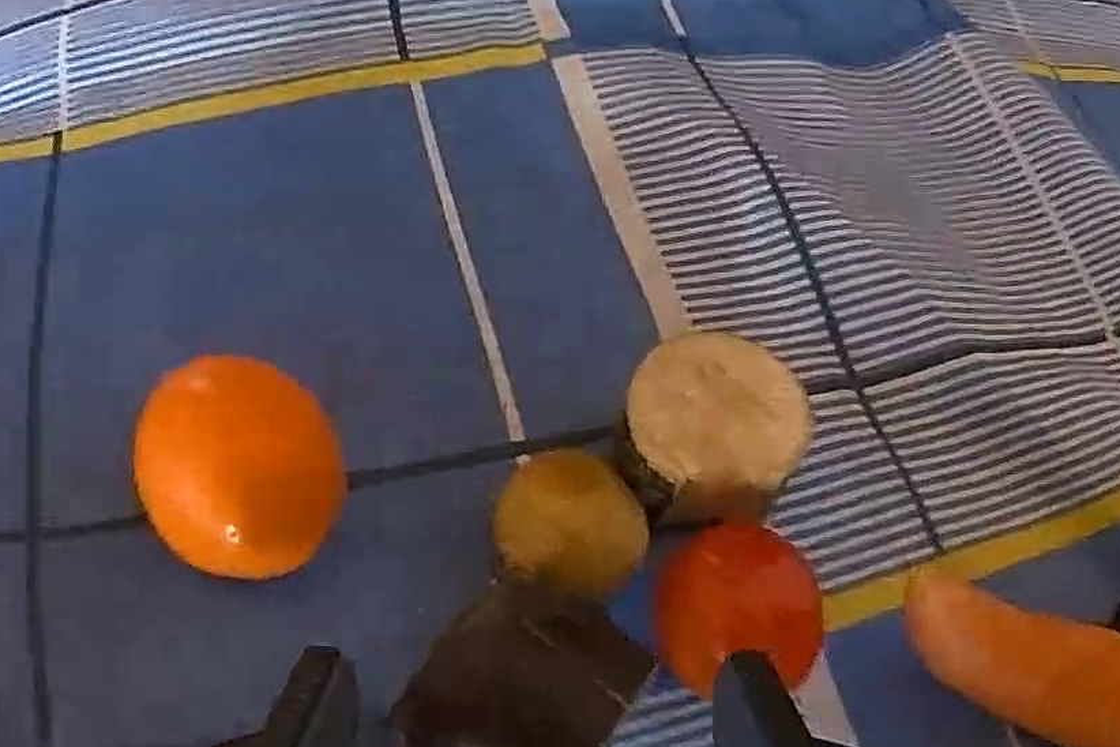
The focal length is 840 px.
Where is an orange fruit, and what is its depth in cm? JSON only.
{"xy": [239, 451], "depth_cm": 12.3}
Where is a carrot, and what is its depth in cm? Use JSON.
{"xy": [1101, 691], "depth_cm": 12.6}
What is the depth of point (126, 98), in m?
0.19
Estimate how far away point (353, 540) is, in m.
0.15
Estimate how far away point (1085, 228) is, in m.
0.20
